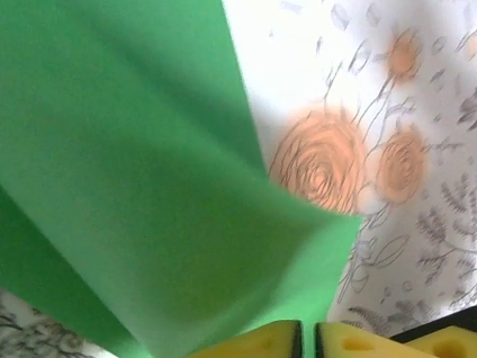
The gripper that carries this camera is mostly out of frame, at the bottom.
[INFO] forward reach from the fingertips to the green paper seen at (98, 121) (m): 0.011
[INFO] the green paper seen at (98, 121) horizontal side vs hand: left
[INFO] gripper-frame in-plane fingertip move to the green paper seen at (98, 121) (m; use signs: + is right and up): (-0.041, 0.046)
